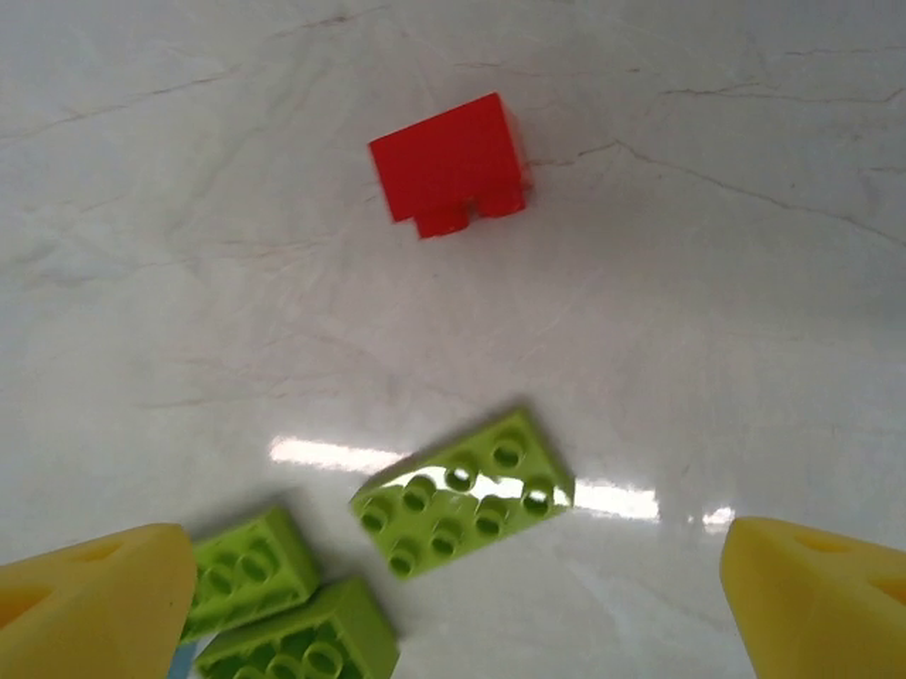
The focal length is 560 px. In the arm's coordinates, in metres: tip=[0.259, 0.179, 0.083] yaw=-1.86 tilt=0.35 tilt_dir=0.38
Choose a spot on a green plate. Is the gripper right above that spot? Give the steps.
Green plate: at (460, 495)
Spot straight below the gripper: (507, 423)
Offset right in the image ≈ -0.014 m
Offset up in the image ≈ -0.023 m
Image right, in the arm's axes = (cos(yaw), sin(yaw)) = (cos(-1.86), sin(-1.86)) = (-0.285, -0.958)
Image up, in the arm's axes = (-sin(yaw), cos(yaw)) = (0.958, -0.285)
Move = offset right × image right + offset up × image up = -0.014 × (-0.285, -0.958) + (-0.023) × (0.958, -0.285) = (-0.018, 0.020) m
Goal = tip + move = (0.259, 0.179) + (-0.018, 0.020) = (0.241, 0.199) m
Distance to move = √((-0.018)² + 0.020²) = 0.027 m
Lined up (within 0.02 m)? 0.027 ≥ 0.02, so no
